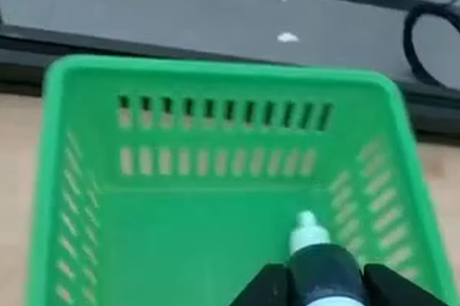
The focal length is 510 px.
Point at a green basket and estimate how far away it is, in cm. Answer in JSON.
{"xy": [196, 149], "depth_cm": 18.6}
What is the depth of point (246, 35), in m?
1.36
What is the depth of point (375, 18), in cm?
150.9
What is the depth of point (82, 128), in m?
0.16
